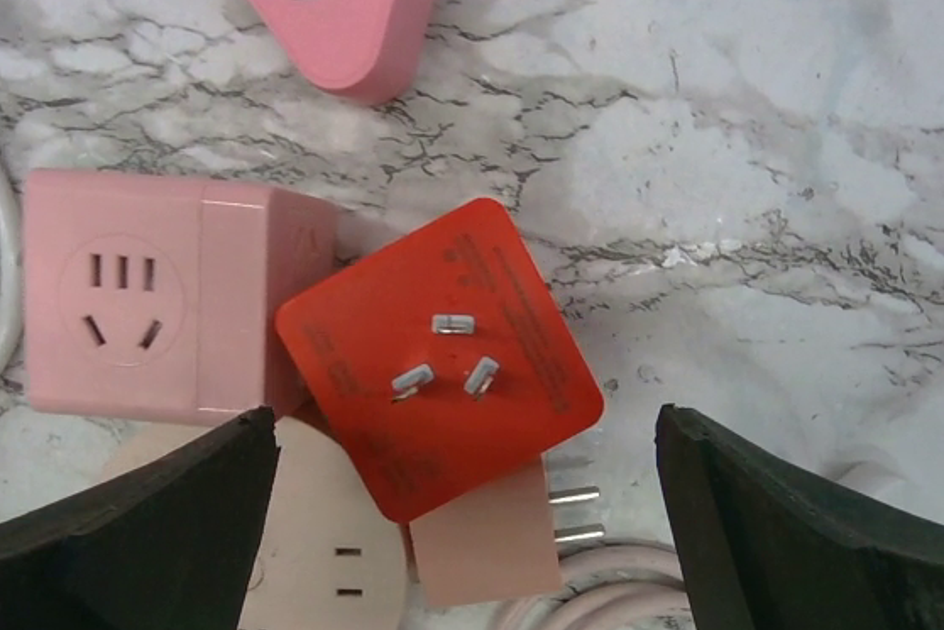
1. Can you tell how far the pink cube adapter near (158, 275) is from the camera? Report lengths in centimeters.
The pink cube adapter near (158, 275) sits about 15.4 cm away.
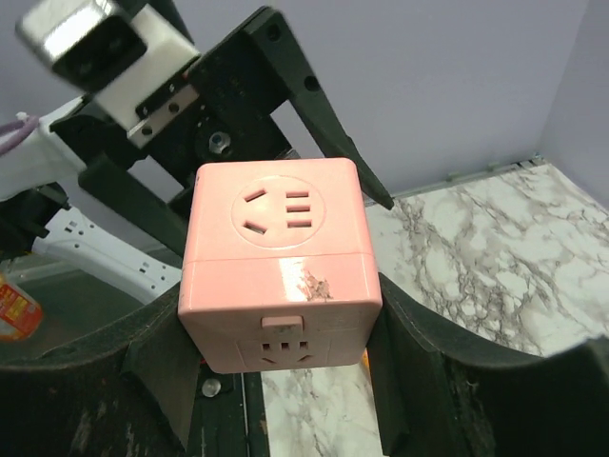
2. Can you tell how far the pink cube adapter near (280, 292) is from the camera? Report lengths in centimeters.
The pink cube adapter near (280, 292) sits about 10.5 cm away.
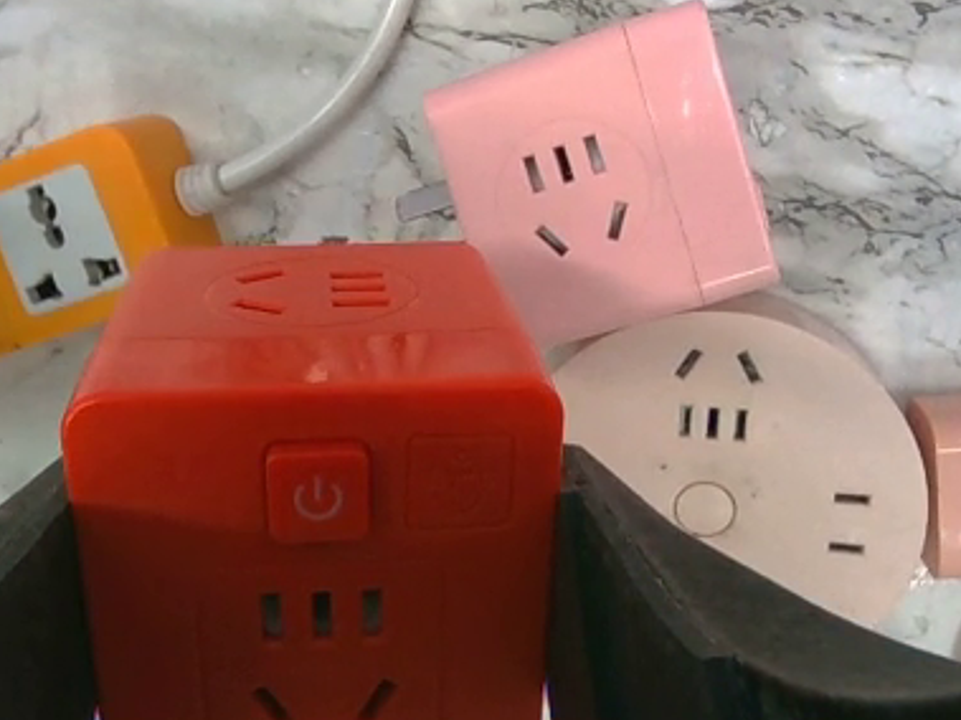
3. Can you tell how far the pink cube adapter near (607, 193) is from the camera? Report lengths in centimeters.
The pink cube adapter near (607, 193) sits about 20.1 cm away.
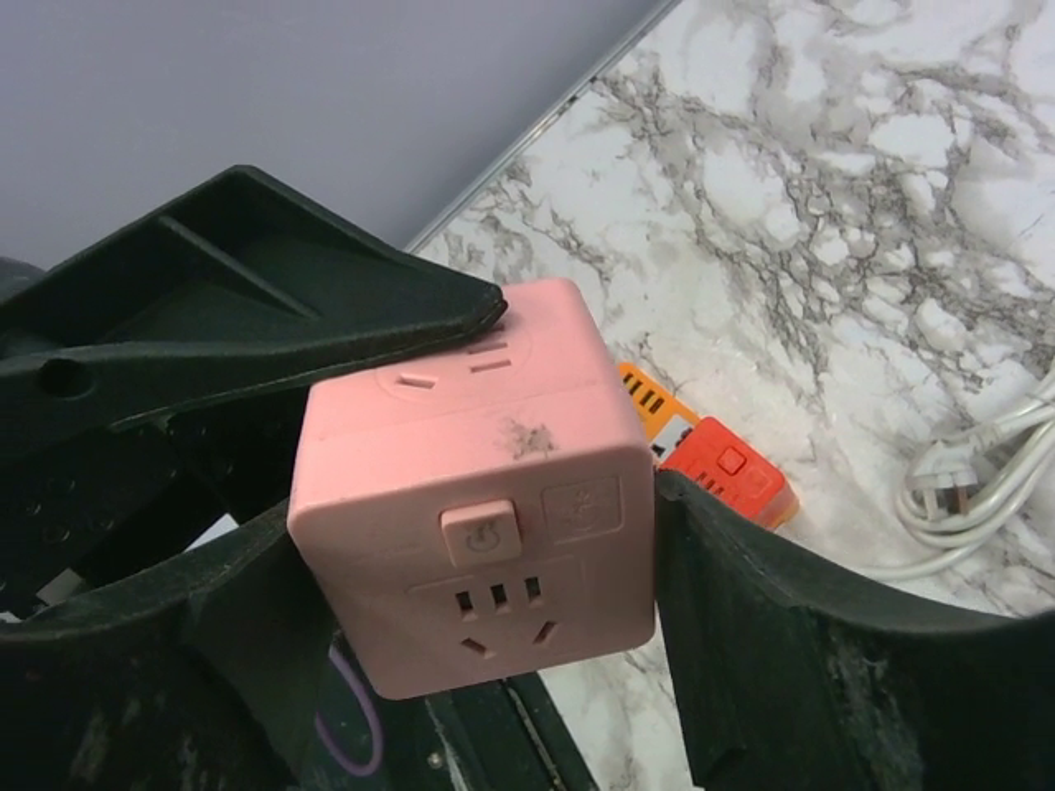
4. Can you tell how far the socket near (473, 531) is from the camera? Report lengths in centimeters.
The socket near (473, 531) sits about 10.5 cm away.
